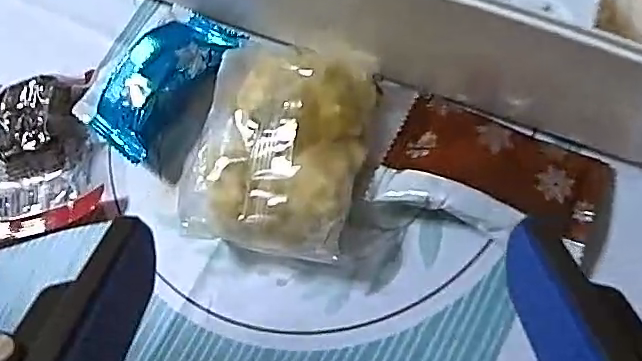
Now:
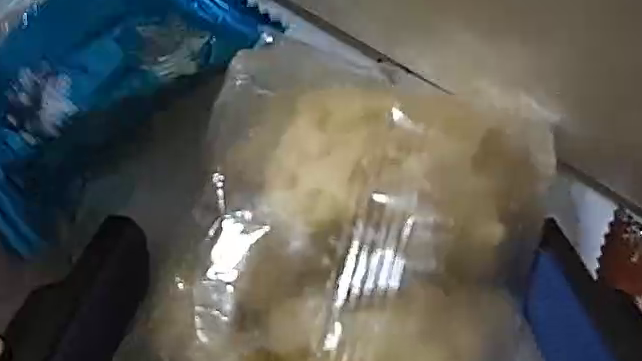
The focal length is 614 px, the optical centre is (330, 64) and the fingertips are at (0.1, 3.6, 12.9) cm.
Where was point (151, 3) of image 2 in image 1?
[180, 41]
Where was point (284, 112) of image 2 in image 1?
[244, 75]
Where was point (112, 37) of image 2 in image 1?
[162, 60]
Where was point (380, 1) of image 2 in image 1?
[280, 21]
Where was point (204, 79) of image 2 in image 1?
[212, 69]
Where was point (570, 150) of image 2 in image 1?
[390, 72]
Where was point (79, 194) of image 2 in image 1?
[161, 139]
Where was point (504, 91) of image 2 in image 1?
[346, 50]
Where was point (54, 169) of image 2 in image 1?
[146, 125]
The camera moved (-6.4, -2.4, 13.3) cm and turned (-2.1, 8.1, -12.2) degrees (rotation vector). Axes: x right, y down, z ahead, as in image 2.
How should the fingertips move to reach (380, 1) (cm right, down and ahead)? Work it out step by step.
Match in image 1: (280, 21)
Lens distortion: small
With the camera's turn undone = (280, 21) rotated by (2.1, -8.1, 12.2) degrees = (204, -22)
Parallax in x = 204 − 380 = -176 px
Pixels from centre = 204 − 330 = -126 px
Depth = (focal length × move right − pixels from centre × move ahead) / parallax = (614 × (-6.4) − (-126) × 13.3) / (-176) = (-3929.6 − (-1675.8)) / (-176) = -2253.8 / (-176) = 12.8 cm
Right of the camera = (x − centre x) × depth / focal length = (380 − 330) × 12.8 / 614 = 1.0 cm
Down from the camera = (y − centre y) × depth / focal length = (1 − 64) × 12.8 / 614 = -1.3 cm
From the fingertips = (right, down, depth) − fingertips = (1.0, -1.3, 12.8) − (0.1, 3.6, 12.9) = (0.9, -4.9, -0.1) cm
Between the fingers? no
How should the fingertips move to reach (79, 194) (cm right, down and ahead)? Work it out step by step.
Match in image 1: (161, 139)
Lens distortion: significant, but it mostly cancels in the depth
With the camera's turn undone = (161, 139) rotated by (2.1, -8.1, 12.2) degrees = (54, 71)
Parallax in y = 71 − 194 = -123 px
Pixels from centre = 71 − 64 = 7 px
Depth = (focal length × move down − pixels from centre × move ahead) / parallax = (614 × (-2.4) − 7 × 13.3) / (-123) = (-1473.6 − 93.1) / (-123) = -1566.7 / (-123) = 12.7 cm
Right of the camera ≈ -5.6 cm
Down from the camera ≈ 2.9 cm
From the fingertips = (right, down, depth) − fingertips = (-5.6, 2.9, 12.7) − (0.1, 3.6, 12.9) = (-5.7, -0.7, -0.2) cm
Between the fingers? no
